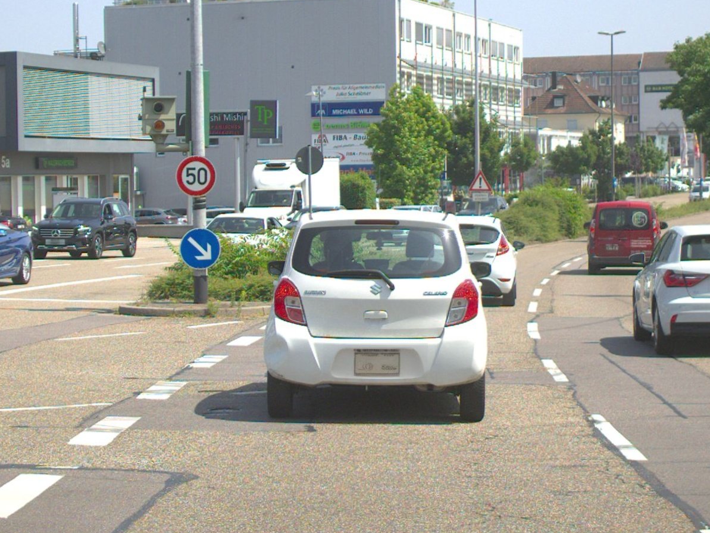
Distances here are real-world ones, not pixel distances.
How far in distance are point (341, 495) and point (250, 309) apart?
1789 centimetres

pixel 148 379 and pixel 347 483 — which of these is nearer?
pixel 347 483

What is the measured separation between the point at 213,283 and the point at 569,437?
17753 millimetres

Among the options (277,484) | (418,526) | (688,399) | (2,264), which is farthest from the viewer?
(2,264)

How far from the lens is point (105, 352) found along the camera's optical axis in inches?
839

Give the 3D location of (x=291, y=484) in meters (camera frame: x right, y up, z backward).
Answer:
(-0.36, -1.22, -11.51)

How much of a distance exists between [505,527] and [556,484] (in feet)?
4.85

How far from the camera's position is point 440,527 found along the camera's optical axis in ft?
32.7

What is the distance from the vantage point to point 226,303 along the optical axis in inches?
1142

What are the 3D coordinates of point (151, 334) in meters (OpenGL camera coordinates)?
(-2.47, -0.82, -24.68)

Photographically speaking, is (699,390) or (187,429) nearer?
(187,429)

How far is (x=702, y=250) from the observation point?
70.5ft

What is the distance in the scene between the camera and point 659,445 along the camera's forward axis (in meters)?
13.6

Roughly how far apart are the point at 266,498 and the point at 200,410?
4828 millimetres

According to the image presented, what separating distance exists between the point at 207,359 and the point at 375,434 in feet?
22.2

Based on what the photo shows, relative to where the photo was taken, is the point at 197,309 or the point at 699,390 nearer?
the point at 699,390

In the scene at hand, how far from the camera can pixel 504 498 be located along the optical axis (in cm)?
1108

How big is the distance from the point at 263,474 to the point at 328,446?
1361mm

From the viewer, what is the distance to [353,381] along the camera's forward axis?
14.1 m

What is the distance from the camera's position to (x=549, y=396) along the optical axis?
1705 centimetres

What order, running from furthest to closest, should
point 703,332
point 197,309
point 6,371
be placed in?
point 197,309 → point 703,332 → point 6,371

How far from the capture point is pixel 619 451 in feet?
43.6

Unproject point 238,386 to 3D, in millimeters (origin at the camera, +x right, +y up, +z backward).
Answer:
(-1006, -1025, -17628)
